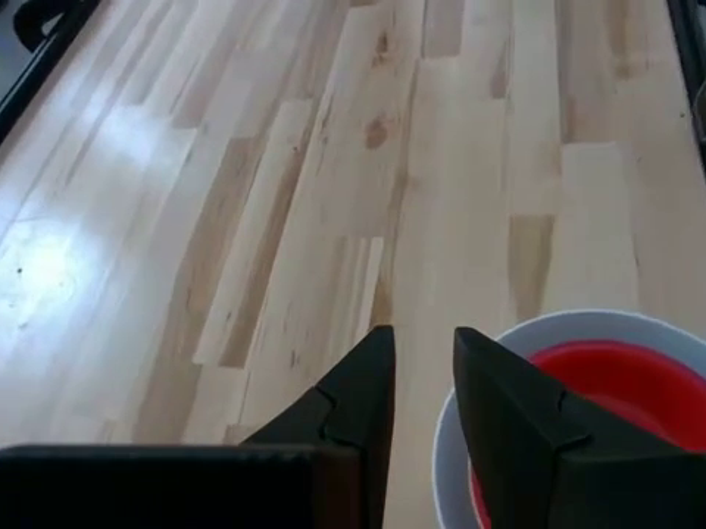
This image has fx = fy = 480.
the camera and the red bowl at pixel (639, 390) less than 0.14 meters apart? True or false? False.
Would you say the surface at (694, 113) or the surface at (475, 403) is farther from the camera? The surface at (694, 113).
Depth order question: does the surface at (493, 354) come after the surface at (500, 59) going away from the camera? True or false? False.
Need depth of the surface at (327, 166) from the camera. 0.435 meters.
Give me the range from the camera to the surface at (453, 109). 0.428 meters.
